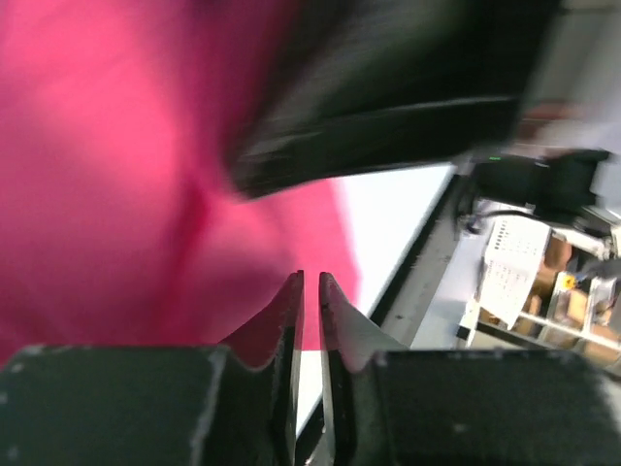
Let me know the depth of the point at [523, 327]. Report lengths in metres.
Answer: 3.993 m
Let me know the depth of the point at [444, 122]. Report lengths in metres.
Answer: 0.105 m
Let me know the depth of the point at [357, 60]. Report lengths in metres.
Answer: 0.087 m
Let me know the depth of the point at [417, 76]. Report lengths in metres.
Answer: 0.097 m
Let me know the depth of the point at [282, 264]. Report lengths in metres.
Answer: 0.163 m
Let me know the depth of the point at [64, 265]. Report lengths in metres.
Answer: 0.088 m
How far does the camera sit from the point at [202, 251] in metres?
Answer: 0.123 m
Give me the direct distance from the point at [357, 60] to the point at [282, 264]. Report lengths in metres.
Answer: 0.096 m
